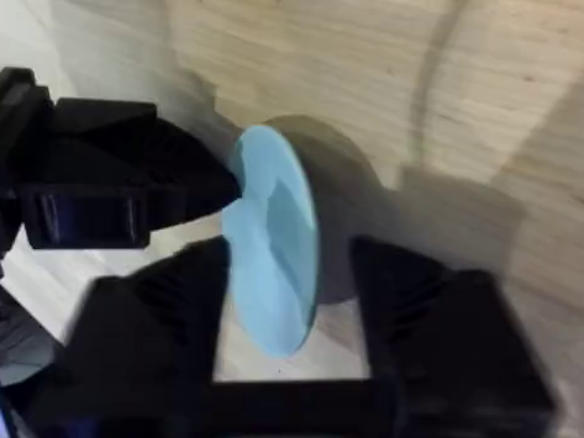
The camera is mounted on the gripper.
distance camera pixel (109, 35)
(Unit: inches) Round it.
11 inches
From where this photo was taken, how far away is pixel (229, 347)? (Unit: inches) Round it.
14 inches
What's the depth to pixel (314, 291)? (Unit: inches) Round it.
7 inches
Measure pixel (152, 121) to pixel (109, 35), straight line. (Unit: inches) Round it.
3 inches
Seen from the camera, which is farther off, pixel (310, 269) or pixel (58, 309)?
Pixel (58, 309)
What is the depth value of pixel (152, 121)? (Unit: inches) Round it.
10 inches
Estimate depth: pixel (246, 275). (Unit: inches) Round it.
10 inches
